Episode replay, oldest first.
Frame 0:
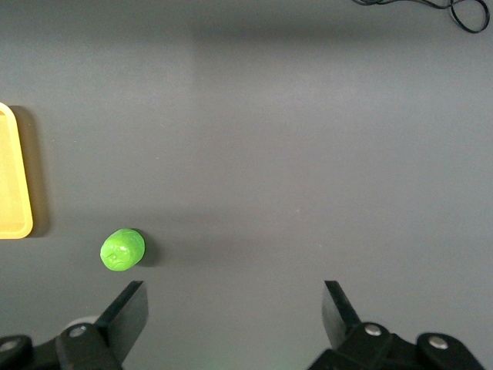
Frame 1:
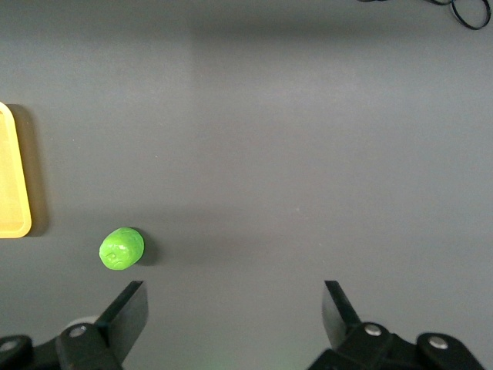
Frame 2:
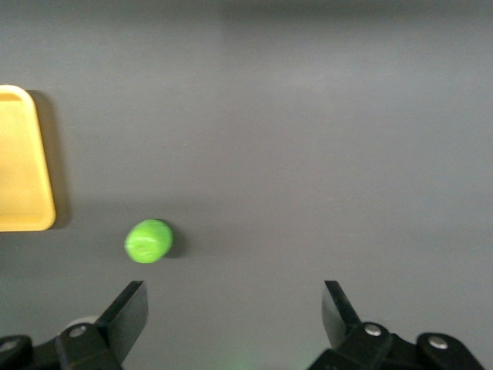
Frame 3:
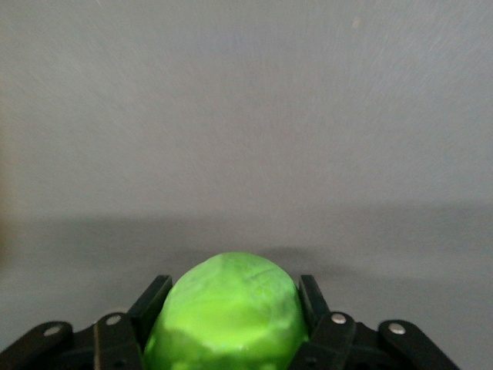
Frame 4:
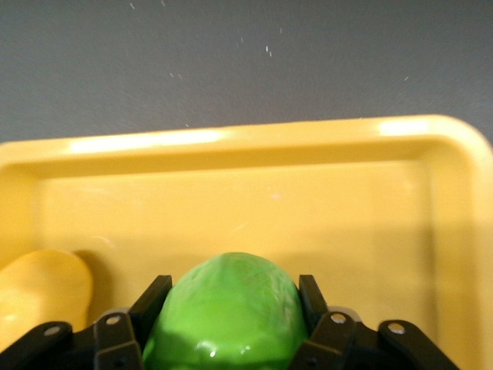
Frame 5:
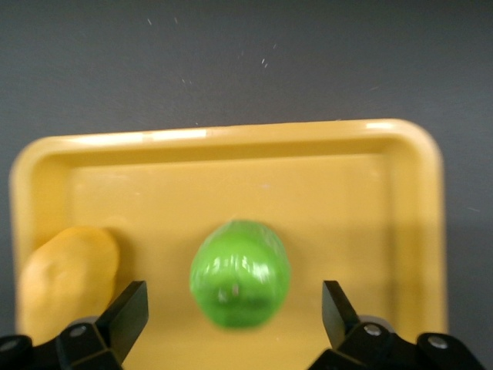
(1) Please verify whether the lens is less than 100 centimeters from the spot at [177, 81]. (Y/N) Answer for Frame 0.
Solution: Y
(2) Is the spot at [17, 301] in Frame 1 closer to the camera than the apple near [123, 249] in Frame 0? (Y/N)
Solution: N
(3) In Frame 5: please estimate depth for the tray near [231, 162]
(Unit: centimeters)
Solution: 25.8
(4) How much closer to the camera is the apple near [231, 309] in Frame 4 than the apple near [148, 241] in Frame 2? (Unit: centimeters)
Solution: 40.7
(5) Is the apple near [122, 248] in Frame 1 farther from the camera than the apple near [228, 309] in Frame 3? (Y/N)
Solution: Y
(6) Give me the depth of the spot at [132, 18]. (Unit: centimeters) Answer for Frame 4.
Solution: 21.8
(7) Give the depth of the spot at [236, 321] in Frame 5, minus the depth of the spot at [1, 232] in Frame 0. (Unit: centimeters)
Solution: -39.5
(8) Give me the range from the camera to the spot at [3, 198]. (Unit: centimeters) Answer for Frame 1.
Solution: 59.9
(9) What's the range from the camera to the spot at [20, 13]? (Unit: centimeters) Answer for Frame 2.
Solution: 50.6
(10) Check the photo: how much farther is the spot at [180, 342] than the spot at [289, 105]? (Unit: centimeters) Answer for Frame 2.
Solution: 11.9
